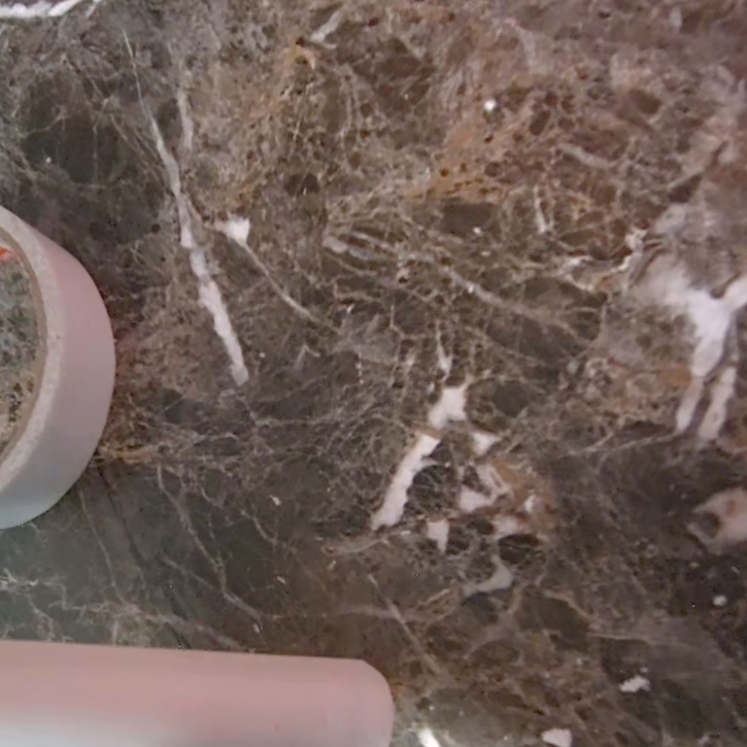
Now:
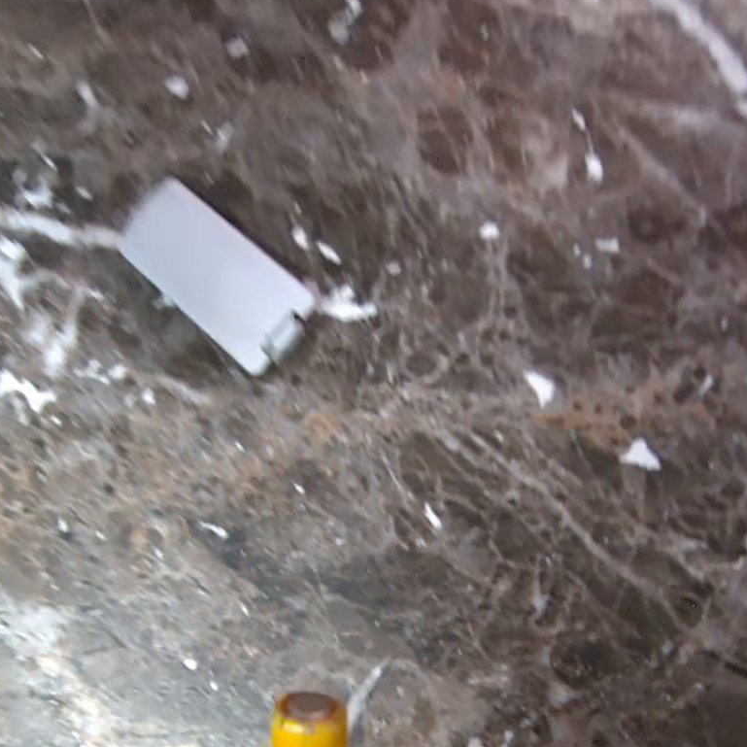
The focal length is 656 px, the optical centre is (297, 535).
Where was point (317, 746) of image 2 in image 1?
moved
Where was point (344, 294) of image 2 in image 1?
out of view
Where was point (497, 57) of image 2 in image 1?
out of view
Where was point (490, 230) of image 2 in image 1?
out of view
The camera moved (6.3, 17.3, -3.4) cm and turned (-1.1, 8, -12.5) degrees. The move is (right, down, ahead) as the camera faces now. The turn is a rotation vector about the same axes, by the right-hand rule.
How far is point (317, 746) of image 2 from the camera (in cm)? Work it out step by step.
Same point in image 1: it moved, so can't triangulate
Estimated depth: about 8.2 cm
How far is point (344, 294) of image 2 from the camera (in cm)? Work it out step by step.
Same point in image 1: out of view, so can't triangulate
Estimated depth: about 17.6 cm
